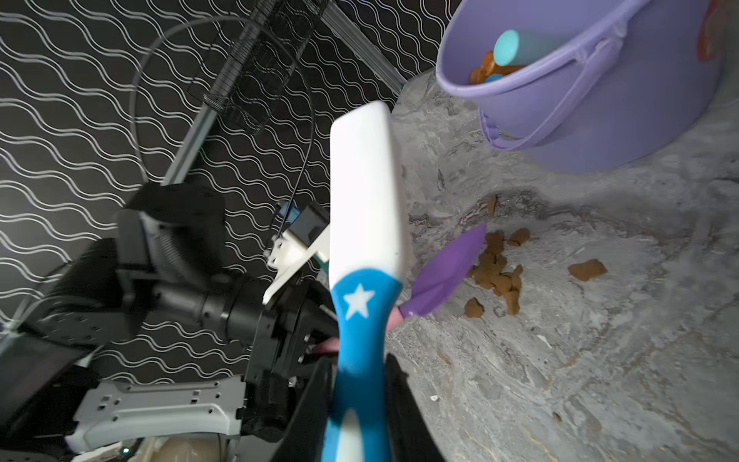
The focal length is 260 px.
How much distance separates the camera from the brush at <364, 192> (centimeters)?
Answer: Around 11.5 cm
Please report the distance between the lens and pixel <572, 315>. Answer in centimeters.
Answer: Around 25.4 cm
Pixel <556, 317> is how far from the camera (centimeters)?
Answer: Around 26.3 cm
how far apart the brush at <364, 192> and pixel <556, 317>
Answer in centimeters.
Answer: Around 26.9 cm
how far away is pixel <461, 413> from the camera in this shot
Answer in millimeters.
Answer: Around 296 mm
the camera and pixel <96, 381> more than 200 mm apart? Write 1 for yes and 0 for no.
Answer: 1
